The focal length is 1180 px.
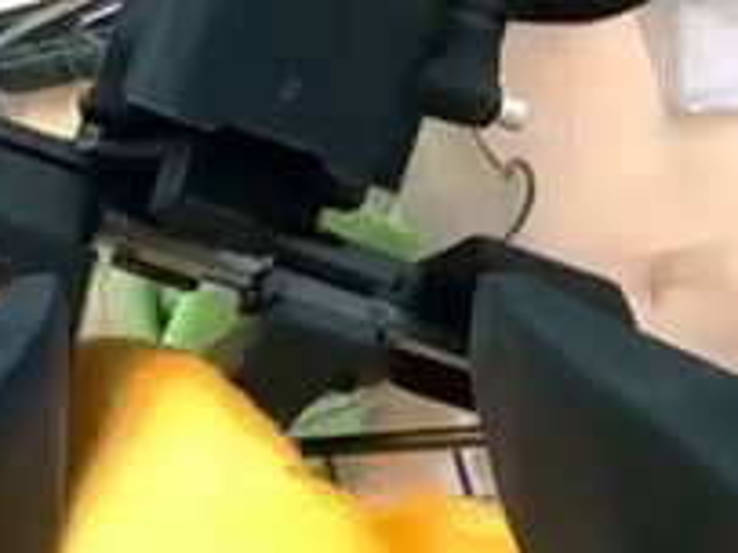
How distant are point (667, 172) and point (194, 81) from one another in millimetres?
328

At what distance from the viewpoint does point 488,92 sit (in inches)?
8.13

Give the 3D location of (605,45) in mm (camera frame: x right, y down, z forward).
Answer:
(105, -107, 556)

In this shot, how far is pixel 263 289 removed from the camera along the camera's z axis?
0.24m

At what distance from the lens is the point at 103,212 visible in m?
0.23

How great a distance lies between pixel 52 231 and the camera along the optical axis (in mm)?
224

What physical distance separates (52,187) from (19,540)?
149mm

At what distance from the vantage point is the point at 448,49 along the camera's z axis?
20.5cm

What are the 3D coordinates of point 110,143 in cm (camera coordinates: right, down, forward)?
(-5.2, -2.6, 22.9)

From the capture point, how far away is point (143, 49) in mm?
201

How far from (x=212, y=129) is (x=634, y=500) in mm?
128

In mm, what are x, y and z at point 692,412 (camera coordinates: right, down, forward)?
(20, 8, 82)

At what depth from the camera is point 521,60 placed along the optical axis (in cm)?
56.7

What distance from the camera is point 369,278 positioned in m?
0.24

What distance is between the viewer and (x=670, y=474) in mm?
79
